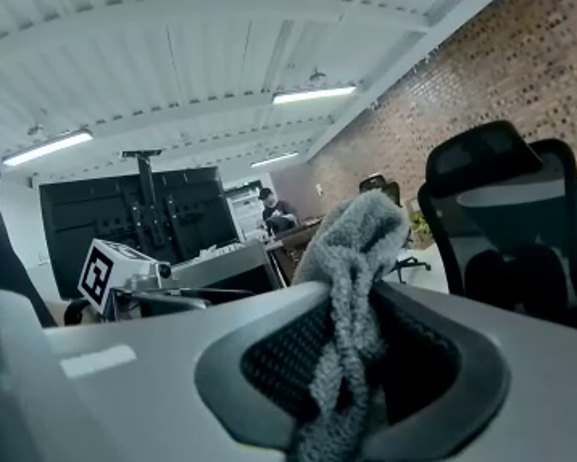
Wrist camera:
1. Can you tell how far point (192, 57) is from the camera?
Depth: 2.10 m.
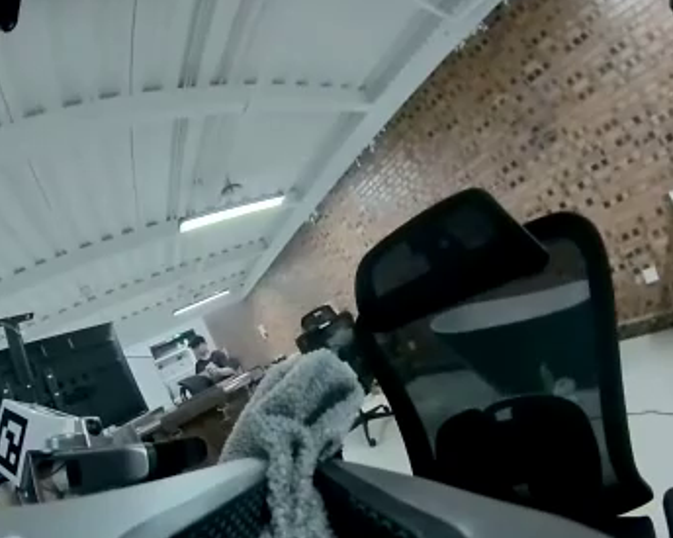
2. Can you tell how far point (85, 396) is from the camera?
Depth: 1.06 m.
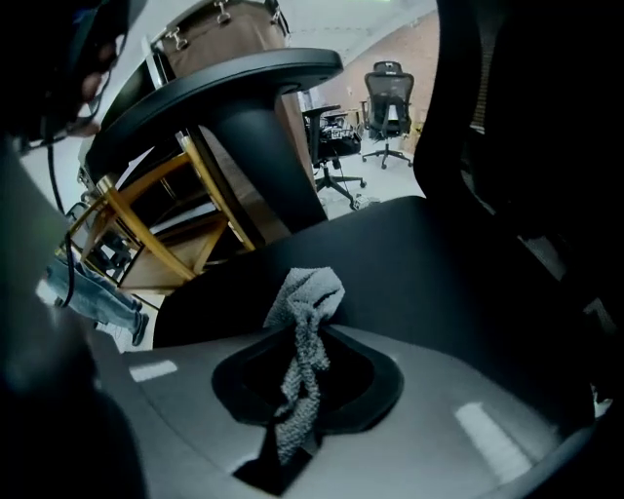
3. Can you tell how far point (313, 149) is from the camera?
Depth: 0.79 m.
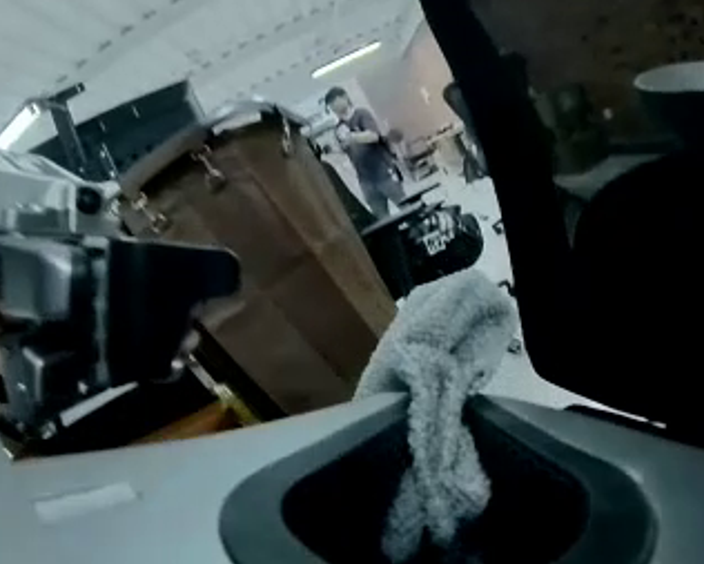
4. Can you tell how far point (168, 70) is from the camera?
Depth: 3.24 m.
